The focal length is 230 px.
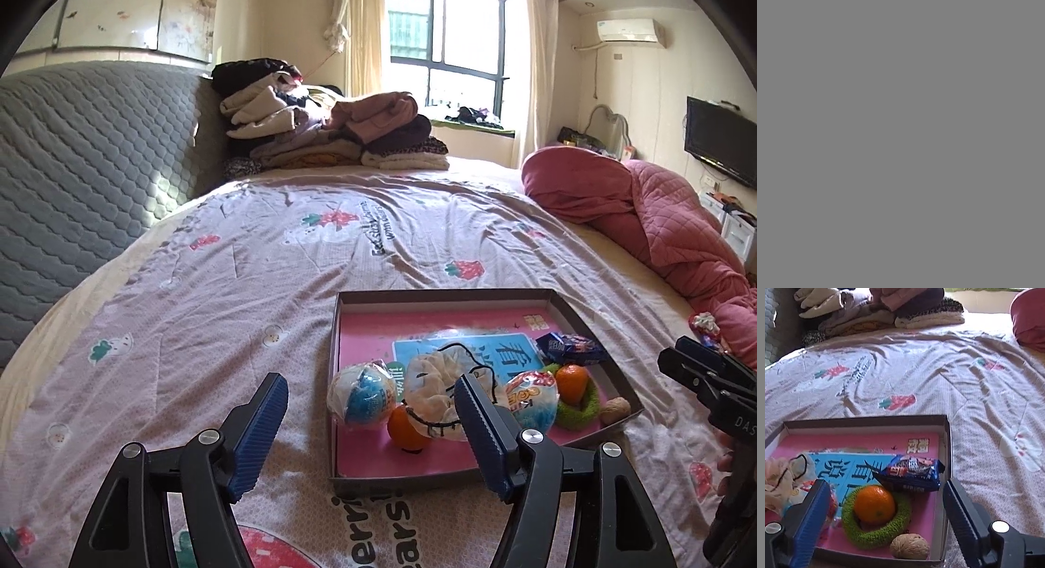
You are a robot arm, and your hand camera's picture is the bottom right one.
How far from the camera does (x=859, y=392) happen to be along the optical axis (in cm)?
50.3

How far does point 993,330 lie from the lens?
2.920 feet

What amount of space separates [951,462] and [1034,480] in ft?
0.36

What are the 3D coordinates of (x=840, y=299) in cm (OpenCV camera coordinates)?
(-36.2, -75.3, 111.7)

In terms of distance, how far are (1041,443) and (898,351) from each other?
1.853 feet

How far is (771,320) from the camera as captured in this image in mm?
1012

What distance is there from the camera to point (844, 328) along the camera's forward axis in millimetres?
1225

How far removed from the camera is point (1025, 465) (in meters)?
0.26

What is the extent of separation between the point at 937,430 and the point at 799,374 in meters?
0.57

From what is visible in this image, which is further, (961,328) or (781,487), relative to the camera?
(961,328)

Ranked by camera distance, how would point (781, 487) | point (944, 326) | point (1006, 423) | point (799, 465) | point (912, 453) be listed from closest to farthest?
1. point (781, 487)
2. point (799, 465)
3. point (912, 453)
4. point (1006, 423)
5. point (944, 326)

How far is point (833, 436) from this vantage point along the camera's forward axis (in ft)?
1.22

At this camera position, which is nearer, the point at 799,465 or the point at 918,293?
the point at 799,465

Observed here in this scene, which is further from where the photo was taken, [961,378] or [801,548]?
[961,378]

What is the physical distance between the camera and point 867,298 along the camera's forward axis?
1.26m

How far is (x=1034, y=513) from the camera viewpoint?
0.19m

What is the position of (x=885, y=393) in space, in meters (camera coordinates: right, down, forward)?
(-0.041, -0.075, 0.488)

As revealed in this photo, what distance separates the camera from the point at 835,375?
61.3cm

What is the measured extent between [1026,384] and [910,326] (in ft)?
2.76

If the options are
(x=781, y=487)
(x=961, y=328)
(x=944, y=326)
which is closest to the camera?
(x=781, y=487)

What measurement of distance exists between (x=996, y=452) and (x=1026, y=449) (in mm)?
46

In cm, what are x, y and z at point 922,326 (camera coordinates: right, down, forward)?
(10.0, -54.0, 110.6)

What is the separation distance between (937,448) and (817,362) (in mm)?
620
